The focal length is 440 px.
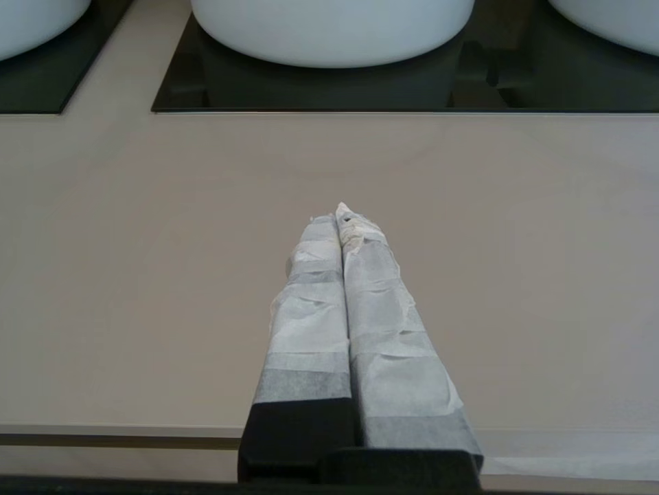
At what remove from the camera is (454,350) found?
9.70 inches

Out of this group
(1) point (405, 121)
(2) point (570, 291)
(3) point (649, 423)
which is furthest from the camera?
(1) point (405, 121)

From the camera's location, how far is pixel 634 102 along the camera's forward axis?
390 millimetres

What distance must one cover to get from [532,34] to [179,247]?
41.2cm

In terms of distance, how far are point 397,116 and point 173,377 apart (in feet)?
0.878

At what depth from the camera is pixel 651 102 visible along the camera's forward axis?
390 mm

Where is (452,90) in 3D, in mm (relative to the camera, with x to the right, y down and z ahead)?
(108, -138, 396)

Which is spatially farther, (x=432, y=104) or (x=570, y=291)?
(x=432, y=104)

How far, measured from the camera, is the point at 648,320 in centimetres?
26.1

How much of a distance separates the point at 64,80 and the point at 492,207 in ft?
1.303

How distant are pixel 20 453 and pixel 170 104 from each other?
0.285 meters

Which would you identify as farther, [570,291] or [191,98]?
[191,98]

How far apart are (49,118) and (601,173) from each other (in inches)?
17.67

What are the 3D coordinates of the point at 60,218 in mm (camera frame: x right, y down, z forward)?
(-190, -21, 300)

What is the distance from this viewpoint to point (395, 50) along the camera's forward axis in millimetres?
407

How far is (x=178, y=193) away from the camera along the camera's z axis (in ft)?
1.038

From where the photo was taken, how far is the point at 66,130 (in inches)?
14.17

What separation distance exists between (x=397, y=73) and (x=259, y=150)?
6.19 inches

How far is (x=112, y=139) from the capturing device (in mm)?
353

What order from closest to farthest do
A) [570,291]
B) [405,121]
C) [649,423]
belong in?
1. [649,423]
2. [570,291]
3. [405,121]

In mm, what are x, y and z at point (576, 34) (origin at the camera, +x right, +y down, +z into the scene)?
(250, -216, 460)

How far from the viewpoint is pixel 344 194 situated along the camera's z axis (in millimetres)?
318

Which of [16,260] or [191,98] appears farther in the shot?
[191,98]
